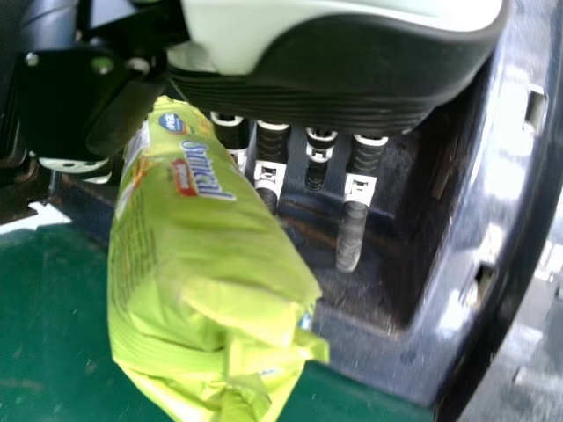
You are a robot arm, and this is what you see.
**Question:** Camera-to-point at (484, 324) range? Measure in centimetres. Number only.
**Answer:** 13.8

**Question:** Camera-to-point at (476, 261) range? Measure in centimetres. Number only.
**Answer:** 14.9

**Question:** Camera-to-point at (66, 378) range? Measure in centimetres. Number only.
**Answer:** 11.4

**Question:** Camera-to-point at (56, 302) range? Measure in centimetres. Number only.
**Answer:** 16.4

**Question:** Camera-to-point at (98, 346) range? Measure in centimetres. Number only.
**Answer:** 14.5

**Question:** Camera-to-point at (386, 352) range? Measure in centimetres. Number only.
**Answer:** 16.6

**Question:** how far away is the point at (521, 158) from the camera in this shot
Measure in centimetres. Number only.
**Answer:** 14.1

